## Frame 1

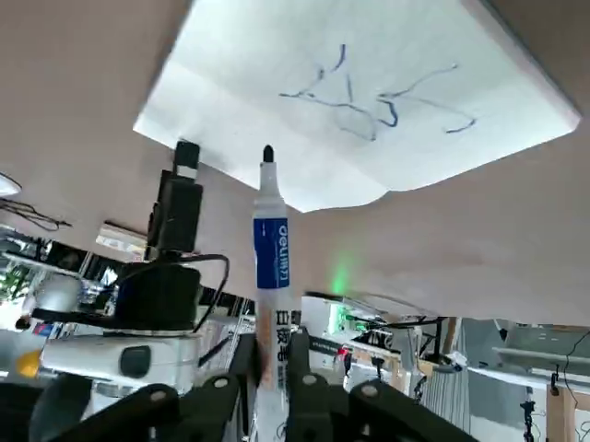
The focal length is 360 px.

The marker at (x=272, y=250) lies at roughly 0.129 metres from the camera.
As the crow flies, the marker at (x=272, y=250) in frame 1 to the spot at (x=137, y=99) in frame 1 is 0.244 metres.
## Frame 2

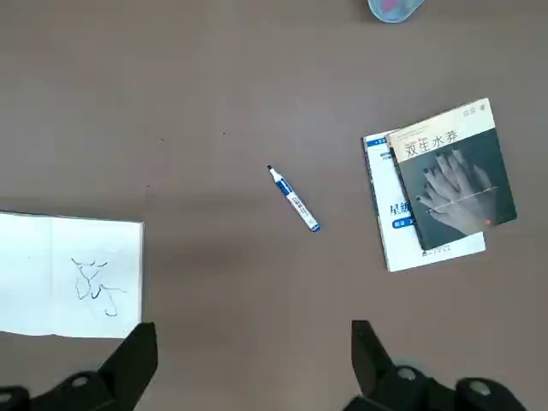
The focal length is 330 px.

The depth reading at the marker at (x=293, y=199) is 0.555 metres.
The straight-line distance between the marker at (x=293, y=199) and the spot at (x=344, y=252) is 0.131 metres.
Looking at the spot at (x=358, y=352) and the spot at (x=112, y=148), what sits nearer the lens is the spot at (x=358, y=352).
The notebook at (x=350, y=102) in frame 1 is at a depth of 0.227 metres.
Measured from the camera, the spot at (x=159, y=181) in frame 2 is 0.555 metres away.
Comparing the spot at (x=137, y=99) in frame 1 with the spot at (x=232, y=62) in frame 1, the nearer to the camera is the spot at (x=232, y=62) in frame 1.
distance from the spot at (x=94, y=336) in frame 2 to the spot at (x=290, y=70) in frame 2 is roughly 0.563 metres
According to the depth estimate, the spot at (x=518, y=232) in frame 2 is 0.581 metres from the camera.
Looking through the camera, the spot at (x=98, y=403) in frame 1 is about 0.284 metres away.
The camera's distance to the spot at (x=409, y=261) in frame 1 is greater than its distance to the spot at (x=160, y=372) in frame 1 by 0.254 metres.
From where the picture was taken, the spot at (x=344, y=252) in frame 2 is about 0.579 metres away.
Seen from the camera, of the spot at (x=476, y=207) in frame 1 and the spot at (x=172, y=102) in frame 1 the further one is the spot at (x=476, y=207) in frame 1.
